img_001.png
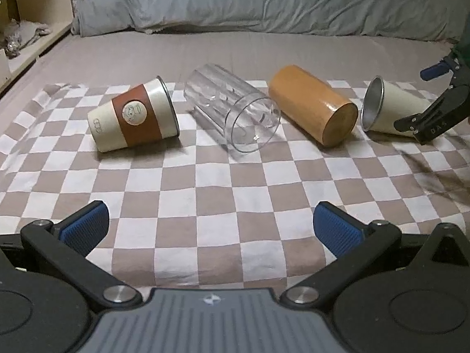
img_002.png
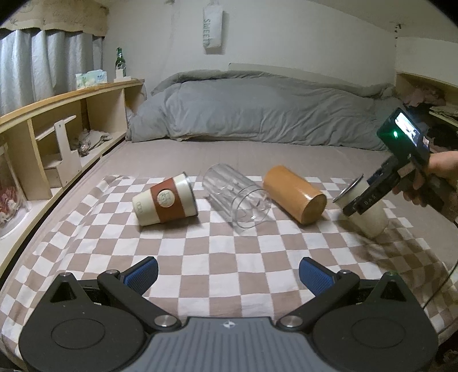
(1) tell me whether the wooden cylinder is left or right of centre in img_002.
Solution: Right
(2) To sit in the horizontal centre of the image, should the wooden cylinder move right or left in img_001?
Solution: Left
